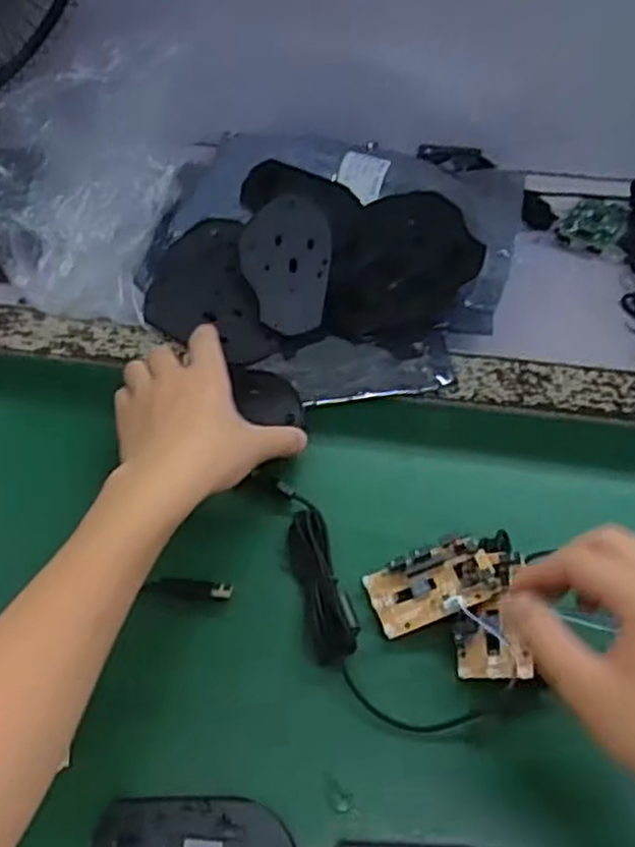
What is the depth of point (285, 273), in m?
0.587
